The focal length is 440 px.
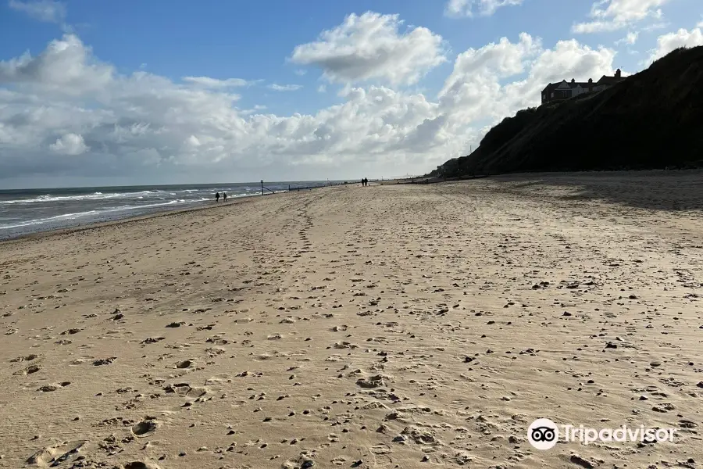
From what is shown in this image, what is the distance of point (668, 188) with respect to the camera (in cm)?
2189

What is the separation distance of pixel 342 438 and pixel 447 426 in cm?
81

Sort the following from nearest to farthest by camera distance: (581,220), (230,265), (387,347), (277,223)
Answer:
(387,347) → (230,265) → (581,220) → (277,223)

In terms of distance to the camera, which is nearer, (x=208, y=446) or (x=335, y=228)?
(x=208, y=446)

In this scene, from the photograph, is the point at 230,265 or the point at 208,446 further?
the point at 230,265

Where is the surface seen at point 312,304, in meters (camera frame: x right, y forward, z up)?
(-0.62, 6.93, -1.11)

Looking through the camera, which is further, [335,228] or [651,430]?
[335,228]

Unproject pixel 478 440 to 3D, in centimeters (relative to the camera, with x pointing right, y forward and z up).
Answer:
(92, 315, -149)

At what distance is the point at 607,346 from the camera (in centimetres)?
463

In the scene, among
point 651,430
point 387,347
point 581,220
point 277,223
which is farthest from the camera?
point 277,223

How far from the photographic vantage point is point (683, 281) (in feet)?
22.6

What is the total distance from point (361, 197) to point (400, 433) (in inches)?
1231

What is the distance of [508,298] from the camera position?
654 centimetres

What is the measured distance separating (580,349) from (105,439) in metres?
4.52

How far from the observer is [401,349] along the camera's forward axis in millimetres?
4902

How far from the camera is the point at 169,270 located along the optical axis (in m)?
10.6

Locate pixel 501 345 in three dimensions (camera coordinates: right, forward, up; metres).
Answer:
(1.66, 4.83, -1.23)

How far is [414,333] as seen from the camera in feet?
17.6

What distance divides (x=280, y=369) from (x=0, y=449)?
7.61ft

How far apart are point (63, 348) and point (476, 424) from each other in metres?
5.28

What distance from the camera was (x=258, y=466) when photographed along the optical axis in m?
2.99

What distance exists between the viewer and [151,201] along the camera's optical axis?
64.1 m

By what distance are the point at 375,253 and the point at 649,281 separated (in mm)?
5643
